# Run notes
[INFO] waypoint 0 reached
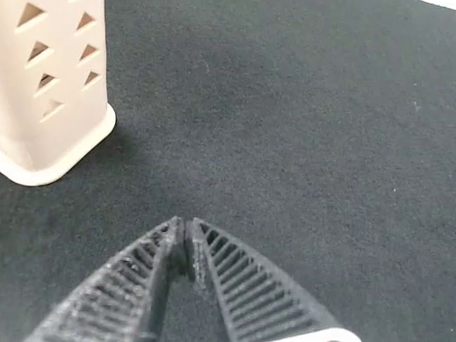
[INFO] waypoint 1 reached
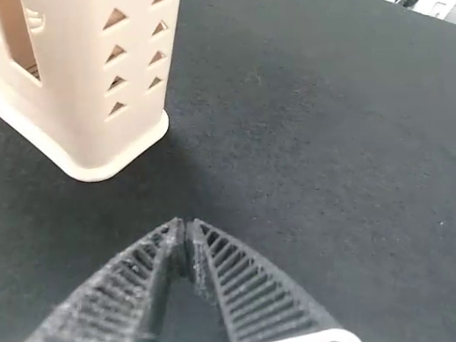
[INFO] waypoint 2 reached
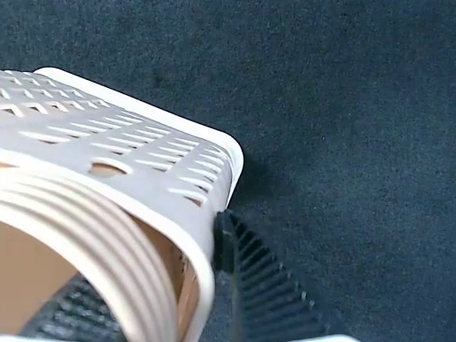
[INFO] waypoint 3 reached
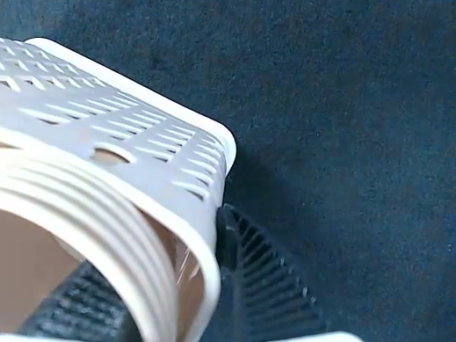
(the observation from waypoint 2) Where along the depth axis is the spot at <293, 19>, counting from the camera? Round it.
It's roughly 20 centimeters from the lens.
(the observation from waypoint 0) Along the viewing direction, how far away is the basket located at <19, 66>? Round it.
14 centimeters from the camera.
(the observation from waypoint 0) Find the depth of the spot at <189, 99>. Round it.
The depth is 26 centimeters.
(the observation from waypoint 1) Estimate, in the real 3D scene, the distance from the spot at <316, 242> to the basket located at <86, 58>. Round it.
That's roughly 14 centimeters.
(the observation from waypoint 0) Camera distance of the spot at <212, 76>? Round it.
It's 27 centimeters away.
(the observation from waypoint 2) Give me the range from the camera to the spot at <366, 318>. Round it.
The depth is 25 centimeters.
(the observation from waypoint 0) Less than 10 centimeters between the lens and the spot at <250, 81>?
no
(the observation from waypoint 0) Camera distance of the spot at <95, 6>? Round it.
I'd say 16 centimeters.
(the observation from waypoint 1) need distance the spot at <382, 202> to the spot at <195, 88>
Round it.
It comes to 14 centimeters.
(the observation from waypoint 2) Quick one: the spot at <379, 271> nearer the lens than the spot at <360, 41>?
no
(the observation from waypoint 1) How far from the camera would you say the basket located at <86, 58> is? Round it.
The camera is 15 centimeters from the basket located at <86, 58>.
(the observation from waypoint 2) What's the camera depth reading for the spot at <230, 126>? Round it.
The depth is 23 centimeters.
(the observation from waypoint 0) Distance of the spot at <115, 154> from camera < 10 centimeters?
no
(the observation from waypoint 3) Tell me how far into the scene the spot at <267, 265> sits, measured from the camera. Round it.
I'd say 10 centimeters.
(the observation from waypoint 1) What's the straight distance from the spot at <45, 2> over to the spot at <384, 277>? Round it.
About 20 centimeters.
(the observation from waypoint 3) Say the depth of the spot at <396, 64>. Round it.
It's about 19 centimeters away.
